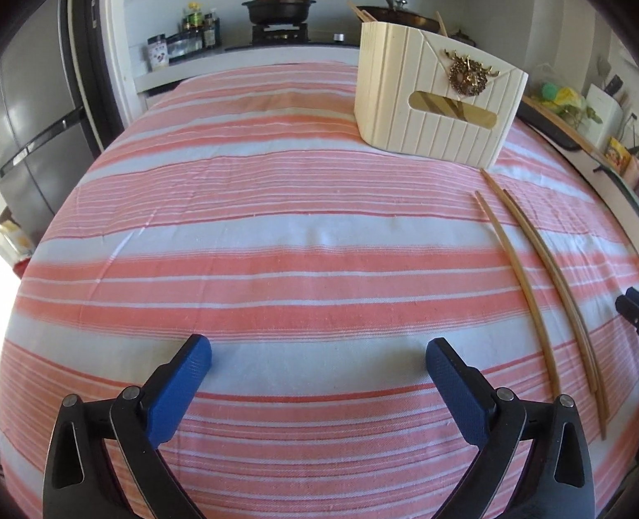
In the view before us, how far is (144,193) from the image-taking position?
17.4cm

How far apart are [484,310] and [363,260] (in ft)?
0.257

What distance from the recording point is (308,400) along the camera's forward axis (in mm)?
95

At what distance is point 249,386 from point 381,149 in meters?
0.222

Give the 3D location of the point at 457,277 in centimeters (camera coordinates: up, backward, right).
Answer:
(-1.0, -13.6, 8.2)

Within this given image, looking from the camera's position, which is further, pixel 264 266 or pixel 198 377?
pixel 264 266

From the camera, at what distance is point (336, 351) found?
109 mm

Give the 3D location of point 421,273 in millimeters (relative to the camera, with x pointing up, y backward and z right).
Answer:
(-8, -137, 58)

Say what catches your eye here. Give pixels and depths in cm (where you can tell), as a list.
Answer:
- fridge (35, 129)
- striped cloth (279, 199): 16.8 cm
- cream ribbed utensil holder (436, 113): 18.4 cm

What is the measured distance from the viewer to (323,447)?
0.082 meters

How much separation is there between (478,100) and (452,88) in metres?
0.030

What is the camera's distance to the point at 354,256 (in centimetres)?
14.2

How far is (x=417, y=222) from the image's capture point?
162 millimetres

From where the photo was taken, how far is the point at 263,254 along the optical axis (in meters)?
0.140

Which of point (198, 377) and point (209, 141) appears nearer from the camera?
point (198, 377)

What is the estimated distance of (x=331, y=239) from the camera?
149 mm

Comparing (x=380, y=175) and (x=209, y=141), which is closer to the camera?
(x=380, y=175)

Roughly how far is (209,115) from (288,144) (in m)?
0.149
